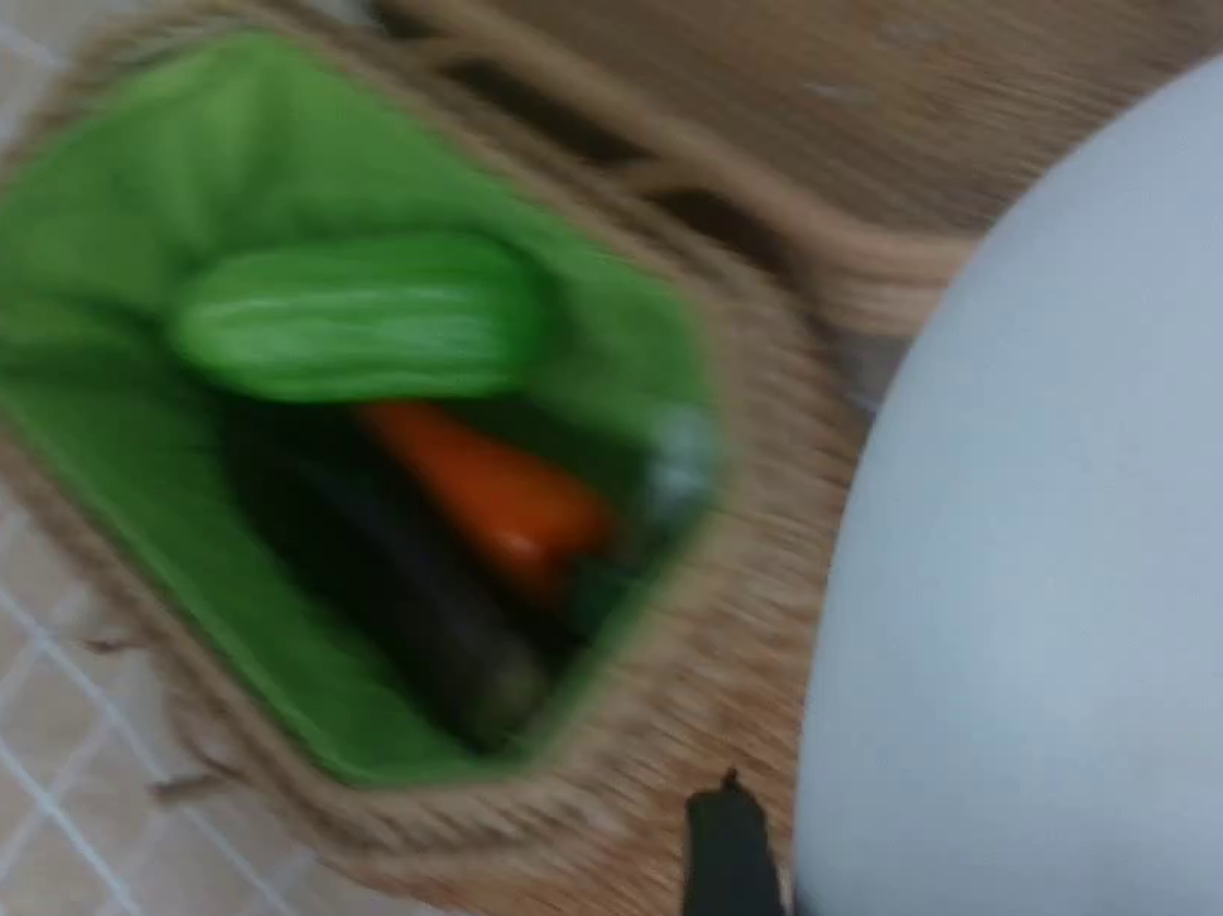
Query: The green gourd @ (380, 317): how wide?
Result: Something like 4.8 cm.
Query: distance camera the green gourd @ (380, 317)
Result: About 40.4 cm.
